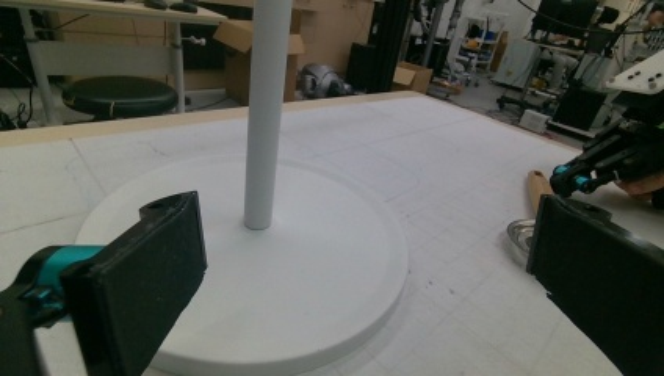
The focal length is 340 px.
### Find the depth of pixel (437, 215).
308 millimeters.

### Which object has the greater depth, pixel (287, 152) or pixel (329, 246)?
Pixel (287, 152).

### Depth of pixel (346, 66) from the viewer?
3071 millimeters.

### I'm checking: pixel (511, 249) further than 700 millimeters from the camera?
Nope.

### So how far away from us is pixel (74, 184) in this picture?
259 millimeters.

### Pixel (180, 361) closer than 60 millimeters to the lens?
Nope.

### need distance pixel (329, 246) to pixel (180, 361)
109 millimeters.

